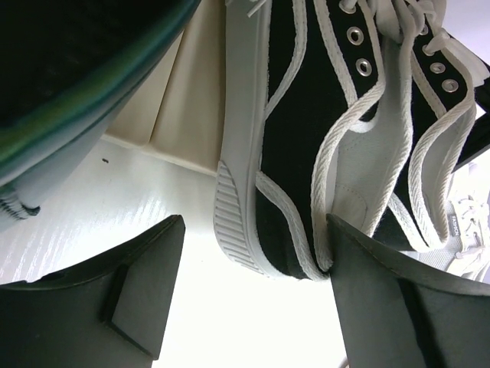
the sneaker at <448, 70> side relative to gripper (left/right) - Right
gripper advance to level with the sneaker at <448, 70> - 9.2 cm
